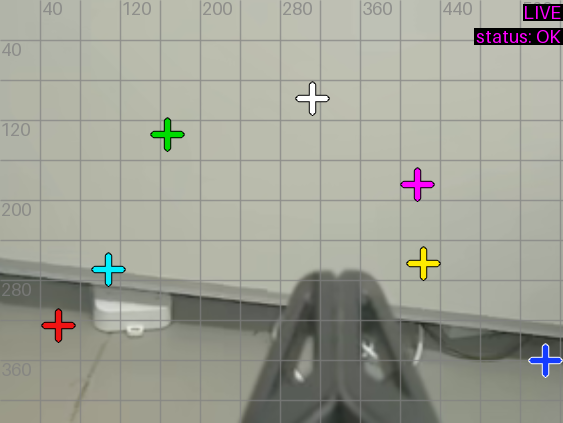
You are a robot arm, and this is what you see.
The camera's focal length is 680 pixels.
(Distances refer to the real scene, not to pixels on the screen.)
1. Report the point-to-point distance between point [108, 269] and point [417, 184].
That's roughly 37.5 cm.
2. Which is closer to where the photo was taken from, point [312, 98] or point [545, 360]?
It's point [312, 98].
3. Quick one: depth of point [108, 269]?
The depth is 81.9 cm.
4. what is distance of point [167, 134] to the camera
I'd estimate 73.2 cm.
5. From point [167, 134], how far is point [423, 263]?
Somewhere around 32.9 cm.
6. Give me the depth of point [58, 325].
I'd say 83.9 cm.
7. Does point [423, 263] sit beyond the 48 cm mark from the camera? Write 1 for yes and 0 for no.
1
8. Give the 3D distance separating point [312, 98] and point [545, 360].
Close to 50.6 cm.
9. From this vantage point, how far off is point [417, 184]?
Estimated at 74.8 cm.
